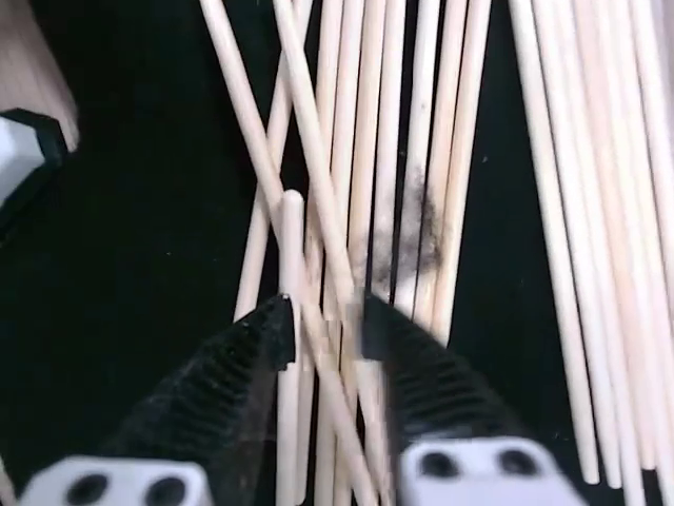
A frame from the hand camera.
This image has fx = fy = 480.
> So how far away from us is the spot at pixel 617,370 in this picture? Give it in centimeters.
In camera coordinates, the spot at pixel 617,370 has a depth of 14.7 centimeters.
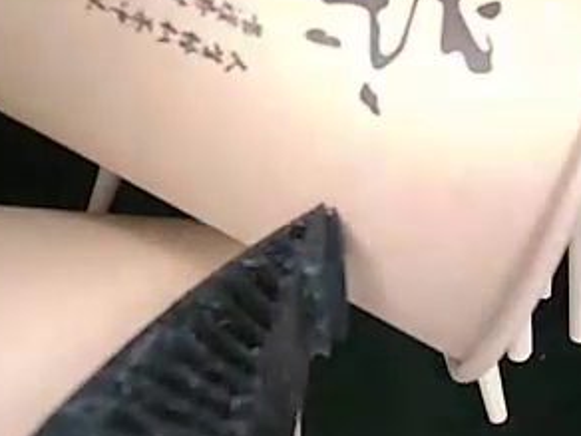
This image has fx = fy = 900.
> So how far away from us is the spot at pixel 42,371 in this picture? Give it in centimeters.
In camera coordinates, the spot at pixel 42,371 has a depth of 14.1 centimeters.
